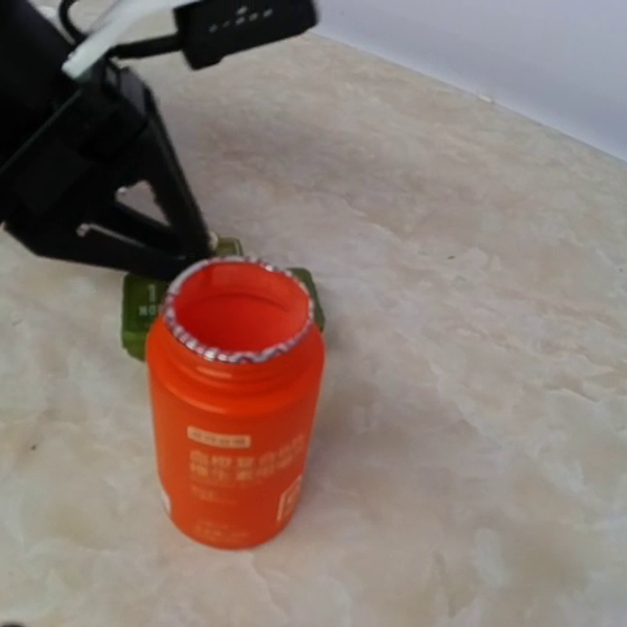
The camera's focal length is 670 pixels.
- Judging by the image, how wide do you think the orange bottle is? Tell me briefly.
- The width across the orange bottle works out to 1.9 inches.
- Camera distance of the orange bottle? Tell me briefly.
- Along the camera's viewing axis, the orange bottle is 7.5 inches out.
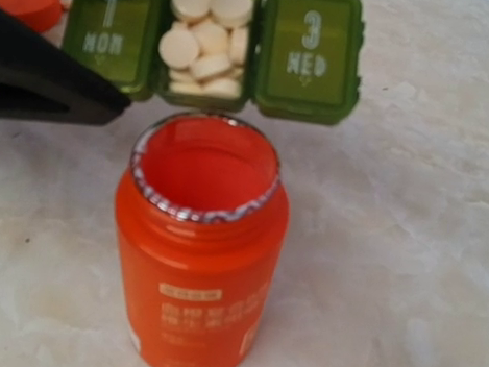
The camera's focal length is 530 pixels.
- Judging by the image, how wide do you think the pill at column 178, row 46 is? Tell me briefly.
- The width across the pill at column 178, row 46 works out to 0.4 inches.
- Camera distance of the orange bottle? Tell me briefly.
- Along the camera's viewing axis, the orange bottle is 5.6 inches out.
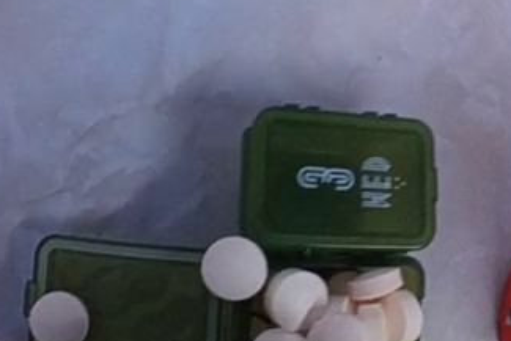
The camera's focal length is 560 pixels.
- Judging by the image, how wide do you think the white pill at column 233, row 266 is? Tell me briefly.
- The width across the white pill at column 233, row 266 works out to 0.5 inches.
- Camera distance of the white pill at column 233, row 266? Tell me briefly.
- Along the camera's viewing axis, the white pill at column 233, row 266 is 4.0 inches out.
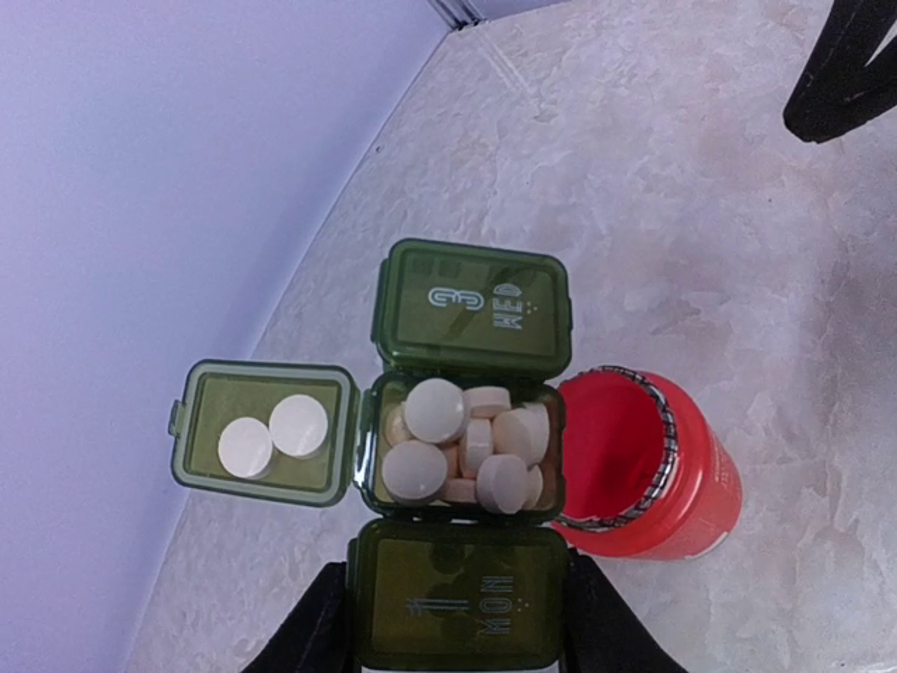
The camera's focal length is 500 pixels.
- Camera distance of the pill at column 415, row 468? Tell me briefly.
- Along the camera's viewing axis, the pill at column 415, row 468 is 3.5 inches out.
